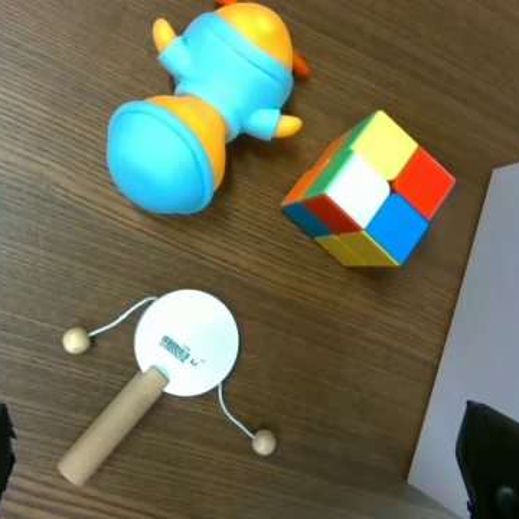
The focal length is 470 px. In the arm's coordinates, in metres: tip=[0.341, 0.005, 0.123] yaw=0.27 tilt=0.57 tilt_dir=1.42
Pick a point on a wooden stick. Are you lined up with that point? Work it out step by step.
Wooden stick: at (142, 391)
Spot straight below the gripper: (165, 349)
Gap right in the image: about -0.010 m
Gap up in the image: about -0.019 m
Image right, in the arm's axes = (cos(yaw), sin(yaw)) = (cos(0.27), sin(0.27)) = (0.964, 0.267)
Image up, in the arm's axes = (-sin(yaw), cos(yaw)) = (-0.267, 0.964)
Move = gap right * image right + gap up * image up = -0.010 * (0.964, 0.267) + (-0.019) * (-0.267, 0.964) = (-0.005, -0.021) m
Goal = tip + move = (0.341, 0.005) + (-0.005, -0.021) = (0.336, -0.016) m
Length of the move = sqrt((-0.005)^2 + (-0.021)^2) = 0.022 m
Lined up (within 0.02 m)? 0.022 >= 0.02, so no
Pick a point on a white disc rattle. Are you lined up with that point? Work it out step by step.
White disc rattle: at (186, 336)
Spot straight below the gripper: (165, 349)
Gap right in the image: about 0.011 m
Gap up in the image: about 0.005 m
Image right, in the arm's axes = (cos(yaw), sin(yaw)) = (cos(0.27), sin(0.27)) = (0.964, 0.267)
Image up, in the arm's axes = (-sin(yaw), cos(yaw)) = (-0.267, 0.964)
Move = gap right * image right + gap up * image up = 0.011 * (0.964, 0.267) + 0.005 * (-0.267, 0.964) = (0.009, 0.008) m
Goal = tip + move = (0.341, 0.005) + (0.009, 0.008) = (0.350, 0.013) m
Length of the move = sqrt(0.009^2 + 0.008^2) = 0.012 m
Lined up (within 0.02 m)? 0.012 < 0.02, so yes
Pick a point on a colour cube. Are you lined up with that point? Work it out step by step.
Colour cube: at (362, 202)
Spot straight below the gripper: (165, 349)
Gap right in the image: about 0.079 m
Gap up in the image: about 0.065 m
Image right, in the arm's axes = (cos(yaw), sin(yaw)) = (cos(0.27), sin(0.27)) = (0.964, 0.267)
Image up, in the arm's axes = (-sin(yaw), cos(yaw)) = (-0.267, 0.964)
Move = gap right * image right + gap up * image up = 0.079 * (0.964, 0.267) + 0.065 * (-0.267, 0.964) = (0.059, 0.084) m
Goal = tip + move = (0.341, 0.005) + (0.059, 0.084) = (0.400, 0.089) m
Length of the move = sqrt(0.059^2 + 0.084^2) = 0.103 m
Lined up (within 0.02 m)? 0.103 >= 0.02, so no
